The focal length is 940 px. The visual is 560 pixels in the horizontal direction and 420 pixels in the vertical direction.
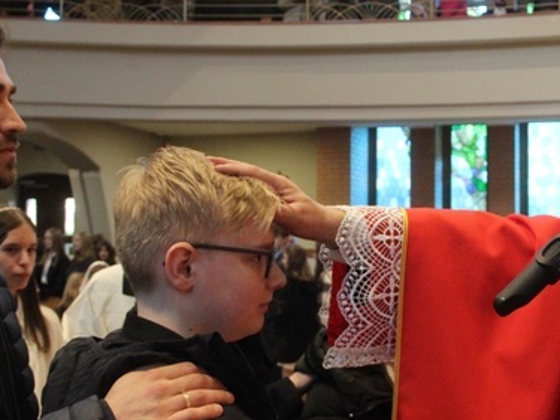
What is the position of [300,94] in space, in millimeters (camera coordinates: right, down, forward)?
(285, -1535, 12637)

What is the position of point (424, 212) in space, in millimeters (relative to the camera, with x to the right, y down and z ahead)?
(324, 7, 2086)

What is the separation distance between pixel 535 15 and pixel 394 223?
33.6 ft

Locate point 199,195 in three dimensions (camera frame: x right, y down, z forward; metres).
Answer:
(-0.14, -0.03, 1.63)

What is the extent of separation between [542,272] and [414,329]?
692mm

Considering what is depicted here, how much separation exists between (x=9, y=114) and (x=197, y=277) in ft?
1.62

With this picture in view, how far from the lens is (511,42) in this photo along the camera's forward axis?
11.8 meters

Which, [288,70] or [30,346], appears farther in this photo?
[288,70]

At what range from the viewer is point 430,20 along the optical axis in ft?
39.4

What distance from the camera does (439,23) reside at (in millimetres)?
11968

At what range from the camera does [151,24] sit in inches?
496

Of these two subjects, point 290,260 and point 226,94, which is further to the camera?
point 226,94

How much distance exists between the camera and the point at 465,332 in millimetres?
1965

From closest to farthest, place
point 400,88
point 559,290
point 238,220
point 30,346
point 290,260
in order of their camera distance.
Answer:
point 238,220
point 559,290
point 30,346
point 290,260
point 400,88

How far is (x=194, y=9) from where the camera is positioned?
13.6 m

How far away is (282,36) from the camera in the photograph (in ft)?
40.9

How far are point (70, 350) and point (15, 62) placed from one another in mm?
11333

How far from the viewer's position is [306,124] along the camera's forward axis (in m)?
13.3

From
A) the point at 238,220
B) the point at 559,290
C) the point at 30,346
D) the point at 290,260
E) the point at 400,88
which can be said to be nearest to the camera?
the point at 238,220

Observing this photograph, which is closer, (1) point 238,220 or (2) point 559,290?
(1) point 238,220

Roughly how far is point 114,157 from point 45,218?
2.98 m

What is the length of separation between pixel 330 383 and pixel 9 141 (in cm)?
98

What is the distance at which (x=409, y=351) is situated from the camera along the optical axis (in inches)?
77.5
